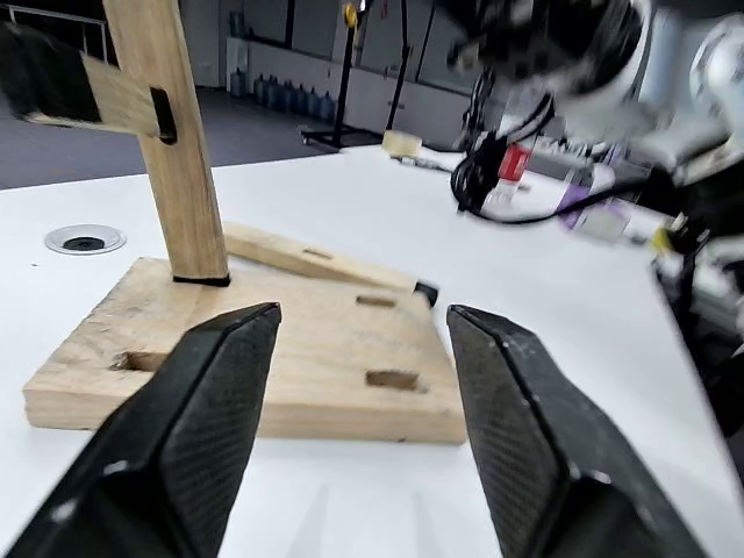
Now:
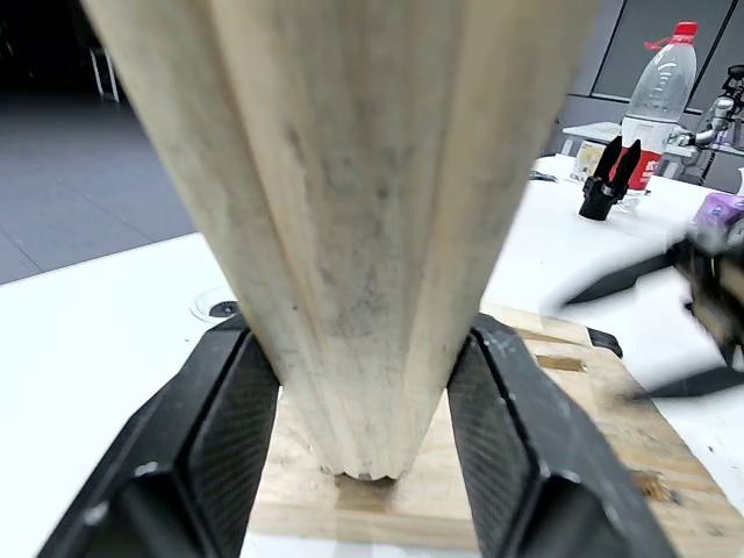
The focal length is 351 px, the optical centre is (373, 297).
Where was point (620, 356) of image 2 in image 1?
[432, 301]
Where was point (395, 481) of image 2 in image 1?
hidden
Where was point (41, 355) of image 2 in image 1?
out of view
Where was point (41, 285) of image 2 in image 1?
out of view
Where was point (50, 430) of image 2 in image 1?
out of view
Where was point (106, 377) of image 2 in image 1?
out of view
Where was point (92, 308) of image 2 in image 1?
out of view
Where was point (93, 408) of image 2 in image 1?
out of view
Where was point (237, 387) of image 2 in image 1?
on the gripper
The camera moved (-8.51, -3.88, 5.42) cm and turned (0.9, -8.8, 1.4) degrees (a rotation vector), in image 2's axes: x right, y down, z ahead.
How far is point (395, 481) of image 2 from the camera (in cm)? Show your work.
Match in image 1: hidden, so can't triangulate
Estimated depth ~ 14.9 cm
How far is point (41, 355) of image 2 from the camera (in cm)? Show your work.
Match in image 1: out of view, so can't triangulate
Estimated depth ~ 20.8 cm
